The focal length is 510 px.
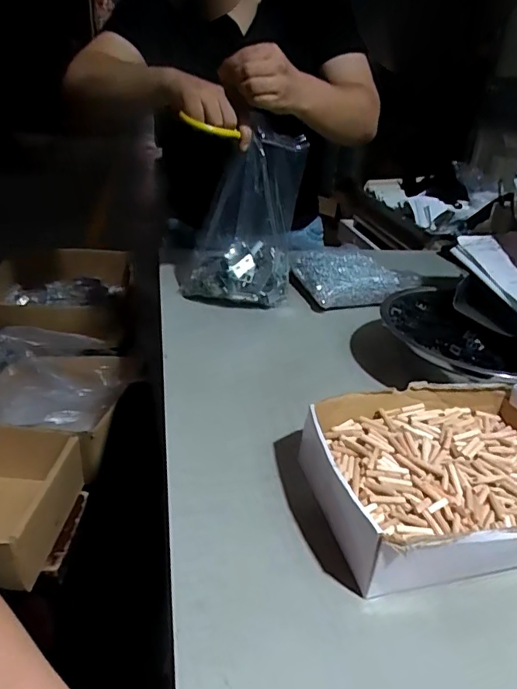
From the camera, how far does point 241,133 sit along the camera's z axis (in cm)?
69.2

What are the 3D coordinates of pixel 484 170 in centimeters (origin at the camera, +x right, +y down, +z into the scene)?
(63.9, -49.4, 144.4)

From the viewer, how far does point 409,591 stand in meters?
0.383

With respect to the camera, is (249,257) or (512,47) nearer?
(249,257)

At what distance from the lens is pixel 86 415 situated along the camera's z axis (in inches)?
36.01

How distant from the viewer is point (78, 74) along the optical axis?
2.530ft

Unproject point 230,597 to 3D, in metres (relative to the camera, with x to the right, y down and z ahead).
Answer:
(-0.021, 0.187, 0.376)

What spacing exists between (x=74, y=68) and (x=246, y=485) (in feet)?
2.291

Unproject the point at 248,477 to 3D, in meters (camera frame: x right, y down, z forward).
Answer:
(-0.009, 0.127, 0.484)

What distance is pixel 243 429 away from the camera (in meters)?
0.540

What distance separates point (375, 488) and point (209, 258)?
490mm

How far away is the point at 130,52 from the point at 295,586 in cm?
68.5

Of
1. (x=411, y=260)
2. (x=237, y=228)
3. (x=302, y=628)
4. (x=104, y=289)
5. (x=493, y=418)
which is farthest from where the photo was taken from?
(x=104, y=289)

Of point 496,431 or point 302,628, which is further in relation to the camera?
point 496,431

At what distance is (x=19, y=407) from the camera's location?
3.032 feet

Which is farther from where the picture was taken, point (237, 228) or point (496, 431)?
point (237, 228)

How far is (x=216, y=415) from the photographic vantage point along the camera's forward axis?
1.850 ft

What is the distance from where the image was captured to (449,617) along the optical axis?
1.194 feet

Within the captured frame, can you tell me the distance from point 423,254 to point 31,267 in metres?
0.903

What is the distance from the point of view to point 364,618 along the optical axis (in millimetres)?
365

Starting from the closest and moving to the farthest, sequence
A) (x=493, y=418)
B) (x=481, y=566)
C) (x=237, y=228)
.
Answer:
1. (x=481, y=566)
2. (x=493, y=418)
3. (x=237, y=228)

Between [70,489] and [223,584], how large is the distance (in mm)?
427

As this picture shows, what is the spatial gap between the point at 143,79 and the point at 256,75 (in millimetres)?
169
